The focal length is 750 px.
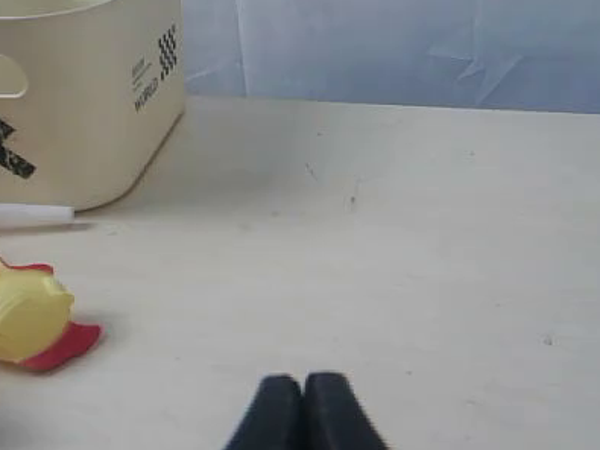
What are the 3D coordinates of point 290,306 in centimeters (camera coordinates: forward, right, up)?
(43.8, -0.5, -4.8)

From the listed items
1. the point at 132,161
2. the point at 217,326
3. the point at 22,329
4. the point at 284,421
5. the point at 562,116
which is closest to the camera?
the point at 284,421

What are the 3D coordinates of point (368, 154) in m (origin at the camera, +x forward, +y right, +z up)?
(0.602, 0.055, 0.057)

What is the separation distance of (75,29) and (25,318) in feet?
0.62

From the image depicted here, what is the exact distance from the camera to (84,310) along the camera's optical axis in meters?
0.44

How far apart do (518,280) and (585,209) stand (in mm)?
104

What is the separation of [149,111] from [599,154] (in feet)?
1.16

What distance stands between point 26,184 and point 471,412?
1.102ft

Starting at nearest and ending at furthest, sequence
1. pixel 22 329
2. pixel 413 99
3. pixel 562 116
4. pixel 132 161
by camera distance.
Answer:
pixel 22 329, pixel 132 161, pixel 562 116, pixel 413 99

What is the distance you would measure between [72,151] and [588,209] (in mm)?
356

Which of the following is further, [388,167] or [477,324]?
[388,167]

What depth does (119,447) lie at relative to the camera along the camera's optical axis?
35.2 centimetres

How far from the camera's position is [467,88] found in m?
0.79

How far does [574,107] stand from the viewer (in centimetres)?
76.0

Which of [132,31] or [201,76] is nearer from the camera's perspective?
[132,31]

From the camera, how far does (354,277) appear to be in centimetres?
46.0

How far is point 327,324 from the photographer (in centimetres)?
42.2

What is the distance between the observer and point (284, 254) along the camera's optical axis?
1.588 feet

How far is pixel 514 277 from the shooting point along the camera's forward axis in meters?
0.45

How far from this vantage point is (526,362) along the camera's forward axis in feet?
1.28

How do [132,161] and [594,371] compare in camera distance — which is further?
[132,161]

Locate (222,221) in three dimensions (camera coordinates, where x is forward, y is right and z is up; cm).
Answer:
(52.2, -5.4, 0.3)

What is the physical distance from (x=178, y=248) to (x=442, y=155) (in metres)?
0.23
